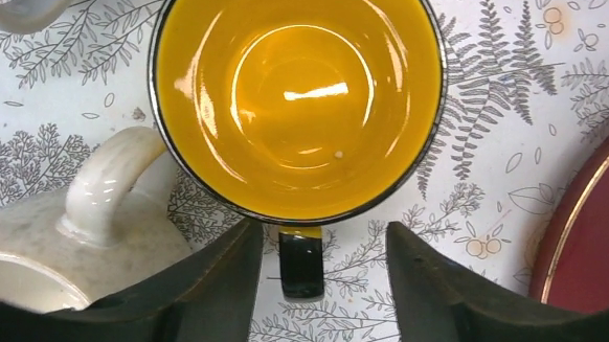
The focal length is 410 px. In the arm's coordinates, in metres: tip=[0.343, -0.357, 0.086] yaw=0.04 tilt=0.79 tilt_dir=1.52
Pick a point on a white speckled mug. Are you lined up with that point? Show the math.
White speckled mug: at (77, 244)
Going straight down, the gripper lands at: (322, 230)
Error right in the picture ~ -0.081 m
Error up in the picture ~ -0.002 m
Picture right, in the arm's axes = (cos(yaw), sin(yaw)) = (cos(0.04), sin(0.04)) = (0.999, 0.040)
Picture up, in the arm's axes = (-sin(yaw), cos(yaw)) = (-0.040, 0.999)
Move = error right * picture right + error up * picture up = -0.081 * (0.999, 0.040) + (-0.002) * (-0.040, 0.999) = (-0.081, -0.005) m
New position = tip + move = (0.343, -0.357) + (-0.081, -0.005) = (0.262, -0.362) m
Length of the move = sqrt((-0.081)**2 + (-0.005)**2) = 0.081 m
Lined up (within 0.02 m)? 0.081 >= 0.02, so no
